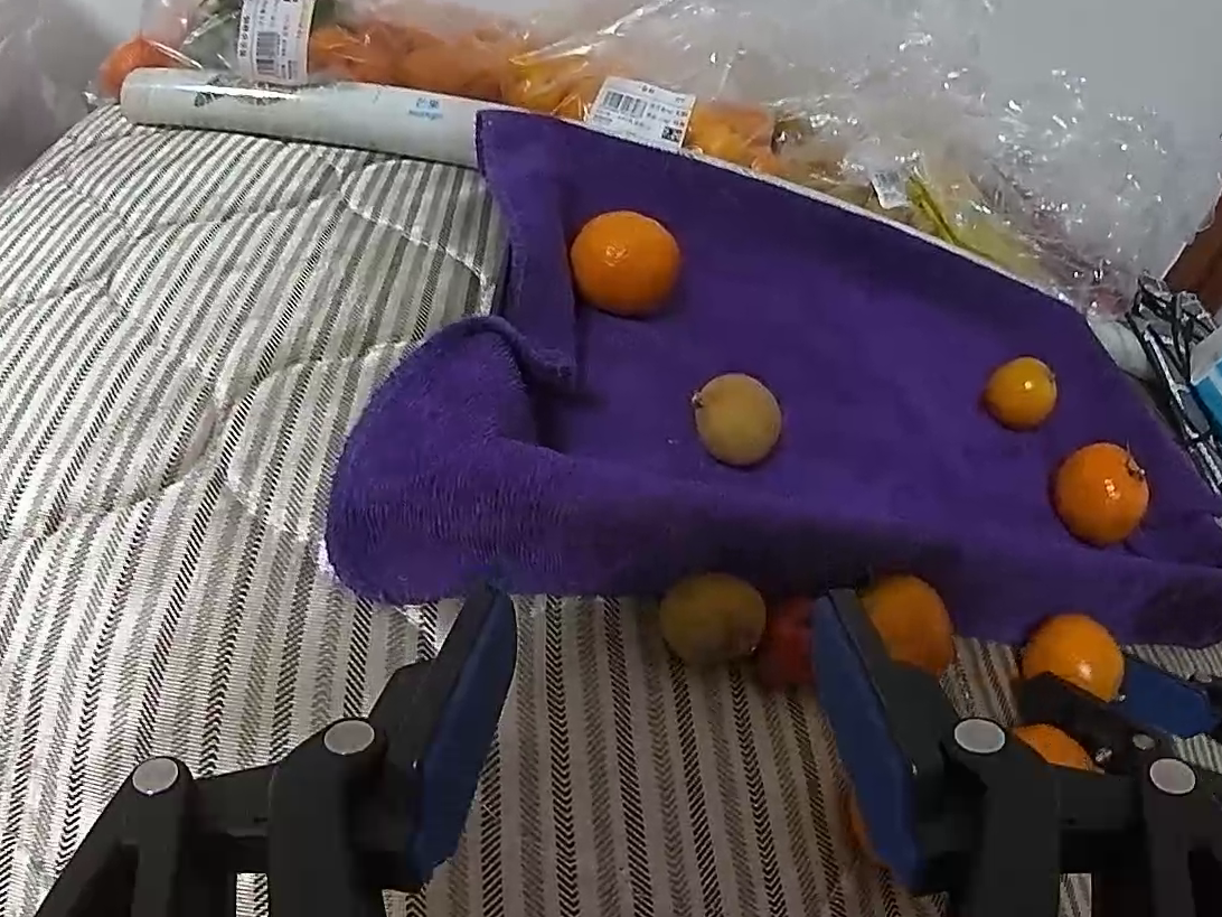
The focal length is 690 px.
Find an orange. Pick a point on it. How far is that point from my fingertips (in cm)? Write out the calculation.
Where the fingertips would meet: pixel (658, 606), depth: about 13.1 cm
Orange: pixel (621, 259), depth: about 23.8 cm
Ahead = object depth - fingertip depth = 23.8 - 13.1 = 10.7 cm
Right of the fingertips: about -1.3 cm
Down from the fingertips: about -9.4 cm
Total distance = sqrt(ahead^2 + right^2 + down^2) = sqrt(10.7^2 + (-1.3)^2 + (-9.4)^2) = 14.3 cm
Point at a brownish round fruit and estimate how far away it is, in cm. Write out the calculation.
Position in the image: (733, 411)
Edges: (721, 375), (756, 464)
Apparent size = sqrt((756 - 721)^2 + (464 - 375)^2) = 96 px
Physical size: about 2.9 cm
Distance = focal length * physical size / apparent size = 690 * 2.9 / 96 = 20.8 cm
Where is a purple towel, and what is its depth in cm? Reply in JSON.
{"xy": [528, 451], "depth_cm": 15.0}
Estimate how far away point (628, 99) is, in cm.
35.9
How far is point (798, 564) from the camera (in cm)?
17.3
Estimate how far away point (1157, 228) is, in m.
0.572
